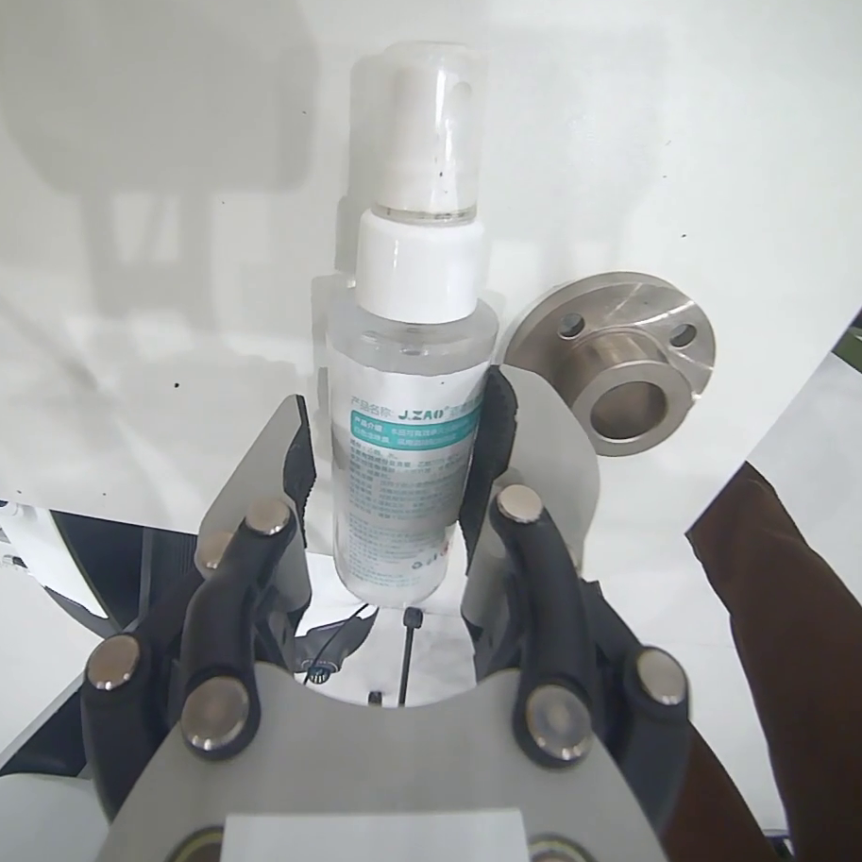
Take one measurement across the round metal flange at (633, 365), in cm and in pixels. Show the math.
Actual size ≈ 4.5 cm
Edges: (556, 290), (685, 415)
Apparent size = √((685 − 556)² + (415 − 290)²) = 180 px
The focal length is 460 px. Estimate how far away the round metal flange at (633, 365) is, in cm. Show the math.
Depth = focal length × actual size / apparent size = 460 × 4.5 / 180 = 11.5 cm
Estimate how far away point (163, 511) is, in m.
0.181
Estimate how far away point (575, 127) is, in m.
0.096
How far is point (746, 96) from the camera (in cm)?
8.9
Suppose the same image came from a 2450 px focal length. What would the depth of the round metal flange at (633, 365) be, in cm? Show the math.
Depth = focal length × actual size / apparent size = 2450 × 4.5 / 180 = 61.2 cm
